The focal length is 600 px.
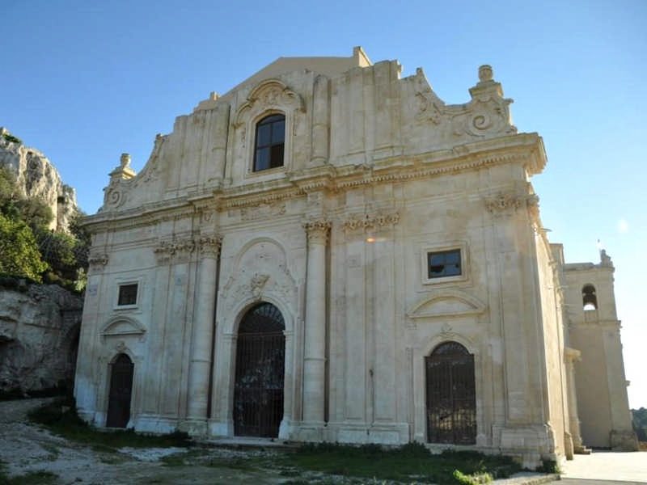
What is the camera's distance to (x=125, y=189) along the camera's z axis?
2380cm

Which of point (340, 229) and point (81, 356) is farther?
point (81, 356)

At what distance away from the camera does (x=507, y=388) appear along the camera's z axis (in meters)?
14.9

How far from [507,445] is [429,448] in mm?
1955

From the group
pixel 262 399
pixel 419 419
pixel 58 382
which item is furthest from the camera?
pixel 58 382

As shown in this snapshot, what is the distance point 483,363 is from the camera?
1546 centimetres

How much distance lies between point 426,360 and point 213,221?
28.9ft

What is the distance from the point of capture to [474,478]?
10.6m

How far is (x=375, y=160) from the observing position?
60.0 ft

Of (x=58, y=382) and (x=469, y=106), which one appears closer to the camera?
(x=469, y=106)

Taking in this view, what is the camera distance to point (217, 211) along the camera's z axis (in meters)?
20.8

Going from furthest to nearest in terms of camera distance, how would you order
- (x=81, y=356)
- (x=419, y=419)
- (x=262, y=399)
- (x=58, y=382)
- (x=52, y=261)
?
1. (x=52, y=261)
2. (x=58, y=382)
3. (x=81, y=356)
4. (x=262, y=399)
5. (x=419, y=419)

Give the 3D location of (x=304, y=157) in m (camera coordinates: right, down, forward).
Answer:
(-0.64, -2.86, 20.11)

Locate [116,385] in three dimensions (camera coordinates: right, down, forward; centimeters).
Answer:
(-739, 510, 2145)

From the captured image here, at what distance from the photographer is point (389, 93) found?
1933cm

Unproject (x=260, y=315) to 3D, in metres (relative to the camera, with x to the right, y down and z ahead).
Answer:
(-2.07, 2.39, 19.58)

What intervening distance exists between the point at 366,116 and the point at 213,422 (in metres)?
10.8

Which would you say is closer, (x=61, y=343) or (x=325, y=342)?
(x=325, y=342)

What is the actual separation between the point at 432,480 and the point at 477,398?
17.0 ft

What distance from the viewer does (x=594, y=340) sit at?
107 feet

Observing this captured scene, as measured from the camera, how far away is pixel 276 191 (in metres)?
19.7

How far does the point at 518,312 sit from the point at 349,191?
636cm

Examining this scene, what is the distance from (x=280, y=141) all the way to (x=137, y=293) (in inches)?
301
